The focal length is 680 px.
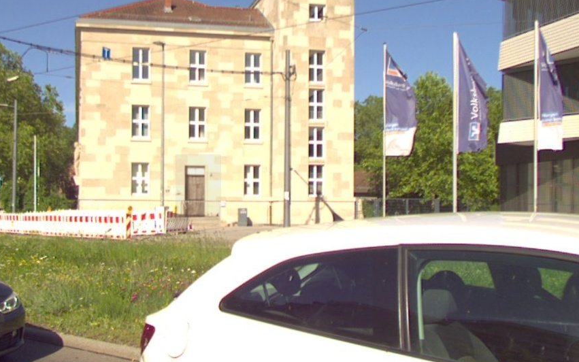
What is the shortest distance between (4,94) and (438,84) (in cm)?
4327

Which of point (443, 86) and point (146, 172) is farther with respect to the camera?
point (443, 86)

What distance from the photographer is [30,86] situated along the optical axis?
63412mm

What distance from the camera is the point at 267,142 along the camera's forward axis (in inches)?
1725

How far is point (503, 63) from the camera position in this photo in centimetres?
3688

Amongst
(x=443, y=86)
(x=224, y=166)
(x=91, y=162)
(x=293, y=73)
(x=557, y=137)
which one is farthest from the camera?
(x=443, y=86)

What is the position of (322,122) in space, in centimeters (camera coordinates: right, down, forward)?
(189, -360, 4368)

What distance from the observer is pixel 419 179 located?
68737mm

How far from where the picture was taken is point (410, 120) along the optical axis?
25586mm

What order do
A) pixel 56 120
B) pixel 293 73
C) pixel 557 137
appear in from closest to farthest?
pixel 557 137, pixel 293 73, pixel 56 120

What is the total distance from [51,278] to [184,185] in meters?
32.0

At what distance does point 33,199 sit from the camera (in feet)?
157

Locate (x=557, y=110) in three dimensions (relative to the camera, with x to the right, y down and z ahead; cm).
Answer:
(831, -214, 2288)

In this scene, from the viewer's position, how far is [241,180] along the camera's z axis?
43.2 metres

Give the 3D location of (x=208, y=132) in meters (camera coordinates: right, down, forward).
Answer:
(-5.20, -2.99, 42.69)

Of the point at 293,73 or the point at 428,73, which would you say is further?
the point at 428,73

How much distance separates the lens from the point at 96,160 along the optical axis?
1591 inches

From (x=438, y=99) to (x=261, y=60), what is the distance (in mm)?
30206

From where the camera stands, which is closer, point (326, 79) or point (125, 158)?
point (125, 158)

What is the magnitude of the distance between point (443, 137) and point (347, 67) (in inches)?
979

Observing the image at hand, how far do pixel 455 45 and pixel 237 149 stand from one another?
69.3ft

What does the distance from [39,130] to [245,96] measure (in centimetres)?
3055

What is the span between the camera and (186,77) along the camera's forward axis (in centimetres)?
4239
